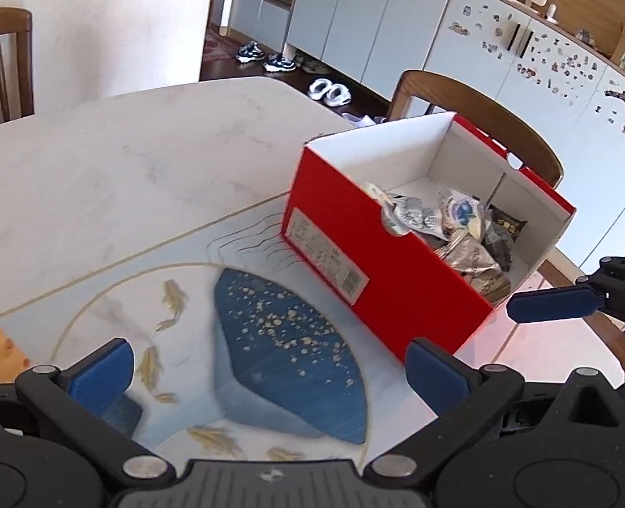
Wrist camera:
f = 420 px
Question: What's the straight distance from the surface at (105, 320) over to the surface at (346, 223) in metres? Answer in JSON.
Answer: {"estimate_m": 0.213}

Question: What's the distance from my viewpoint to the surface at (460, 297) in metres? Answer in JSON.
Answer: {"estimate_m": 0.293}

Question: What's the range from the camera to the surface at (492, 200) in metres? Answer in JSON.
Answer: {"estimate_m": 0.524}

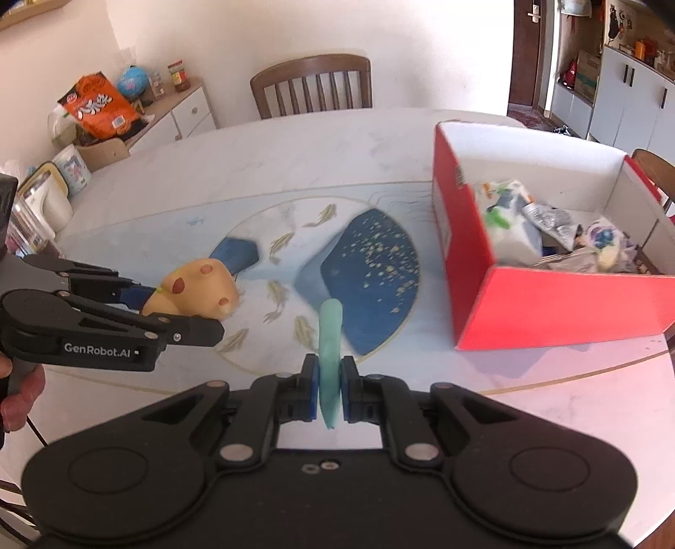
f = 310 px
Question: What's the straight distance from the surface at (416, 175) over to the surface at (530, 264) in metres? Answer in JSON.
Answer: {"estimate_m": 0.216}

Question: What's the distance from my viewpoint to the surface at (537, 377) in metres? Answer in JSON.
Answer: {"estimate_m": 0.220}

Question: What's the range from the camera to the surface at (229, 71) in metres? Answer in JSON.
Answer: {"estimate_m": 1.004}

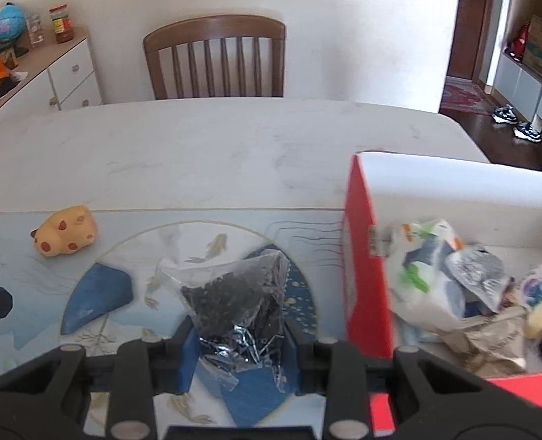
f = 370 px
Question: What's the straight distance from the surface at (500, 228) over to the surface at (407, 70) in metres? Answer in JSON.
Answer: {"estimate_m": 1.025}

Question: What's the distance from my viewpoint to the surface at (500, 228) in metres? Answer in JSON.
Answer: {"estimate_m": 0.362}

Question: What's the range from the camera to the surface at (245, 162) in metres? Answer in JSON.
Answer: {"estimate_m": 0.494}

